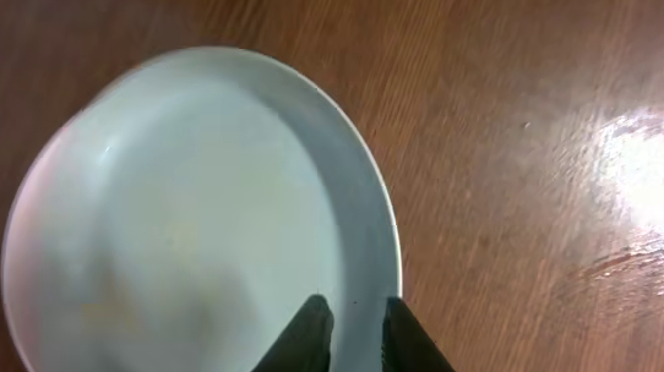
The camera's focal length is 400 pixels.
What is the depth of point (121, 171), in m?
0.221
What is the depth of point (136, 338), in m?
0.209
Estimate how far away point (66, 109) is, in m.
0.231
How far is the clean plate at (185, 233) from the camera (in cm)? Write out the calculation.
Physical size ≈ 20.0 cm
Edge pixels: (9, 219), (393, 219)
Size in the image = 393 − 9 = 384 px
Depth = focal length × physical size ÷ size in the image = 400 × 20.0 ÷ 384 = 20.8 cm
